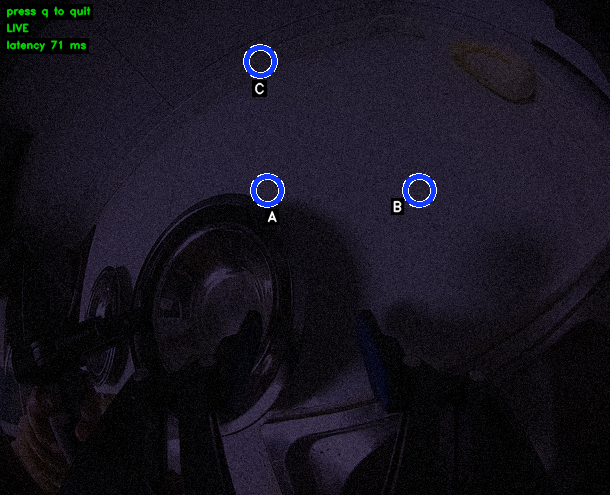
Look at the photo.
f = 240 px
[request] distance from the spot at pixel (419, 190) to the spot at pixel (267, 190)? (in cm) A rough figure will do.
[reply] 15 cm
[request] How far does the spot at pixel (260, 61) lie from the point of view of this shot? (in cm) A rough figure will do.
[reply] 37 cm
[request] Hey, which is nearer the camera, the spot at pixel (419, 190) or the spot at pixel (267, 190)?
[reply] the spot at pixel (419, 190)
